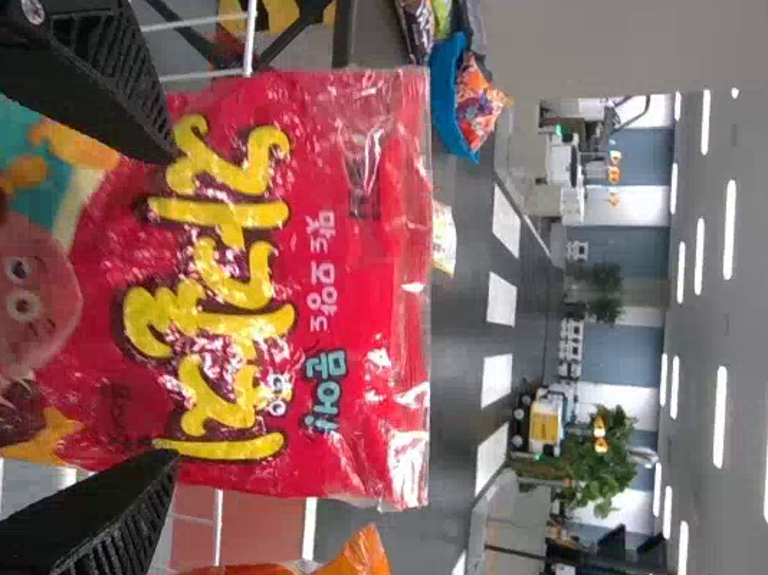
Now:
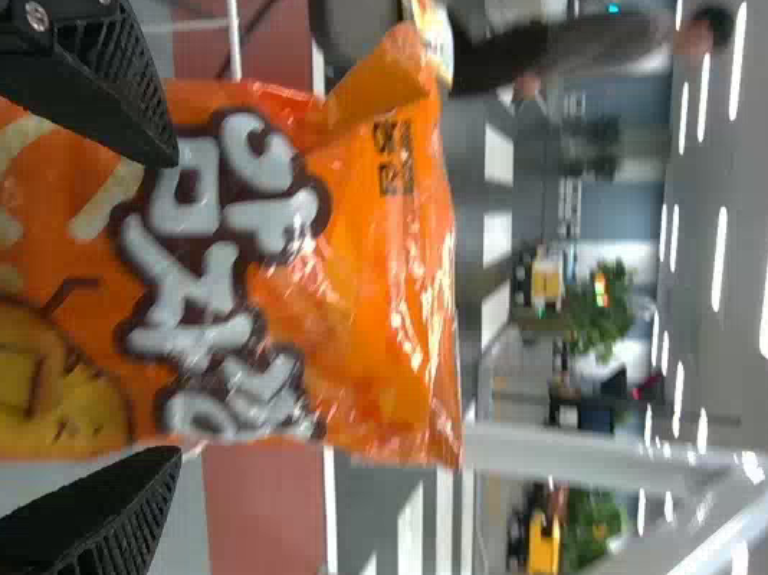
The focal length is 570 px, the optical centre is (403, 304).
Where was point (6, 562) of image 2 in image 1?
on the gripper
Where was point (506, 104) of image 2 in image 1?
[511, 246]
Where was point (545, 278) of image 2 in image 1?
[544, 420]
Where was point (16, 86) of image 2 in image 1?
on the gripper
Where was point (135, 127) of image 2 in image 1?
on the gripper
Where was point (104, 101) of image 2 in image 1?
on the gripper
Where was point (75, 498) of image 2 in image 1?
on the gripper
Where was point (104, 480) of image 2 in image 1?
on the gripper
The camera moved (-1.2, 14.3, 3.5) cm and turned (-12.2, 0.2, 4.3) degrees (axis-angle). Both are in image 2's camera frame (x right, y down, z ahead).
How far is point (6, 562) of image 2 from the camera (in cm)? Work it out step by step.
Same point in image 1: it moves with the camera, so can't triangulate
Estimated depth: about 10.1 cm
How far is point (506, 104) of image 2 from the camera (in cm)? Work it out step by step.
Same point in image 1: (511, 246)
Lens distortion: small
With the camera's turn undone = (511, 246) rotated by (12.2, -0.2, -4.3) degrees = (504, 110)
Shift in y = 110 - 104 = 6 px, too small to triangulate
Estimated depth: about 658.8 cm
